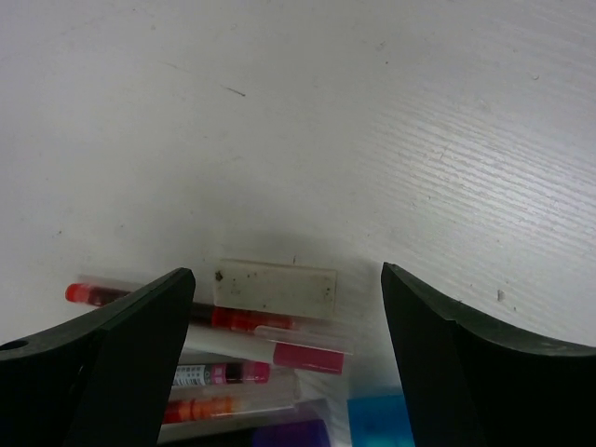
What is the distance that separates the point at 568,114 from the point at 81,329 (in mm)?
184

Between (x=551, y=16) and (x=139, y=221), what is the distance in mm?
198

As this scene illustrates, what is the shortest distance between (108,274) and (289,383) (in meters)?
0.102

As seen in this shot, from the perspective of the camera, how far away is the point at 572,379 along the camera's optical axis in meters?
0.047

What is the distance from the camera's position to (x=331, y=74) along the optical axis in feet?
0.523

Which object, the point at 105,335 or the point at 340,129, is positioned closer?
the point at 105,335

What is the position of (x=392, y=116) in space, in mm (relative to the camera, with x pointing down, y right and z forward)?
(-47, 40, 157)

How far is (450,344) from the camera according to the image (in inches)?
3.24

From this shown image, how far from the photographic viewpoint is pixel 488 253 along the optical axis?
0.504 ft

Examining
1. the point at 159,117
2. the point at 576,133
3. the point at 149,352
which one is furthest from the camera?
the point at 159,117

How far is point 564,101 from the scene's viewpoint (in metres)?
0.147

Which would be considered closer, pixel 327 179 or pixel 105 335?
pixel 105 335

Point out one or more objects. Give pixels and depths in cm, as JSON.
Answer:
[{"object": "pens", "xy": [233, 318], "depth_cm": 16.5}, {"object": "flat off-white eraser block", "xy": [275, 286], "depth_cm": 16.1}]

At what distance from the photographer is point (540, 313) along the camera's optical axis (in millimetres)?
152

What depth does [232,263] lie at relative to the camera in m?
0.167

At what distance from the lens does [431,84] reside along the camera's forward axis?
0.154 metres

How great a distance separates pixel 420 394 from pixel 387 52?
0.434 ft

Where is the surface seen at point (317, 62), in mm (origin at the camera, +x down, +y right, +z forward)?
(-71, 8, 160)
